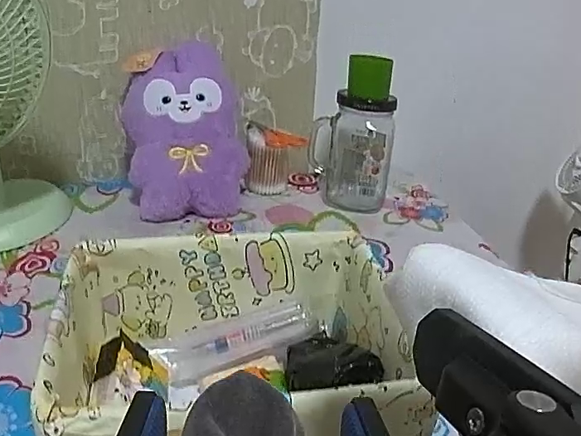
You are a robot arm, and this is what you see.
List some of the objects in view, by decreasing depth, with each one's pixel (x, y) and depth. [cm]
1. glass mason jar mug: [350, 148], 57.7 cm
2. purple plush toy: [178, 114], 55.0 cm
3. clear plastic pencil case: [205, 351], 33.5 cm

